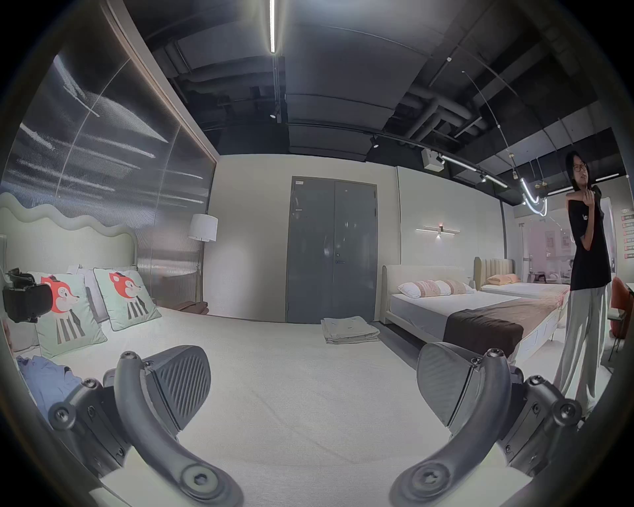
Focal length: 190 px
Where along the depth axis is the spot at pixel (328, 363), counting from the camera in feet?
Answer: 2.3 feet
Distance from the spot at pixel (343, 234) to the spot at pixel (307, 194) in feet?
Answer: 2.8 feet
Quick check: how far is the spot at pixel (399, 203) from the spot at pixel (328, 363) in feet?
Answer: 10.0 feet
